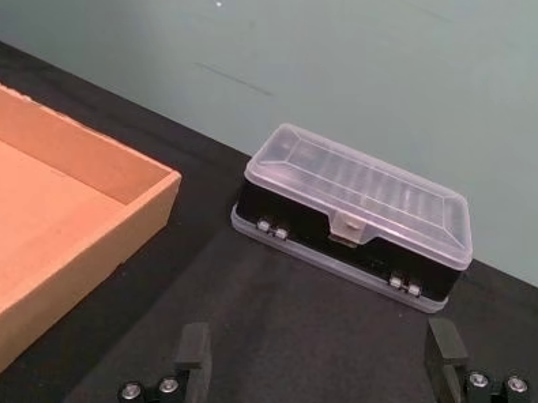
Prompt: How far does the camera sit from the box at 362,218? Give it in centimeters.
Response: I'd say 34.3 centimeters.

